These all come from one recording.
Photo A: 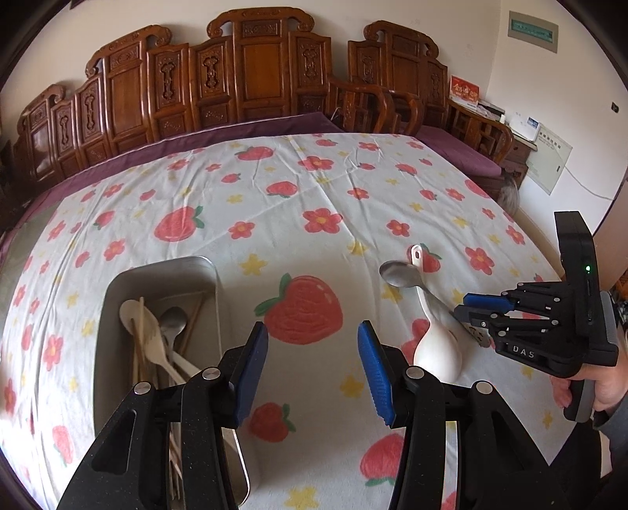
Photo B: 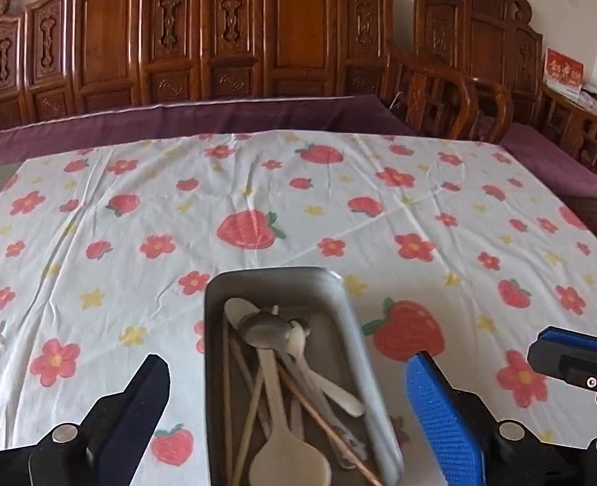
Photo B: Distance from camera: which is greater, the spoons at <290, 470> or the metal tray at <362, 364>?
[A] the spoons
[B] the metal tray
B
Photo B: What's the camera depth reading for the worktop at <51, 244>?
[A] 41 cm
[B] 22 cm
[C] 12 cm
A
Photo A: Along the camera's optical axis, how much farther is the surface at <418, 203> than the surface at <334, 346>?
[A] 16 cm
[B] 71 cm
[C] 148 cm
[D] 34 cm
A
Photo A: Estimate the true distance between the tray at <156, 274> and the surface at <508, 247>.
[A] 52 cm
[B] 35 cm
A
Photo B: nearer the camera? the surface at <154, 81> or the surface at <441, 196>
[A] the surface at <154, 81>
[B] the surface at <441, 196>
B
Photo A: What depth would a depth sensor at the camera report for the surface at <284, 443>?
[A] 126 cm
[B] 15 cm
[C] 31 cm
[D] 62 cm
B
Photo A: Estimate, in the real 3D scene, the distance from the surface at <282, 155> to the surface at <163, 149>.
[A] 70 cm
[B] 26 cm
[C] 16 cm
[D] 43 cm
A
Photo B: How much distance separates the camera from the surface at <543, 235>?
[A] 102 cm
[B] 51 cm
B
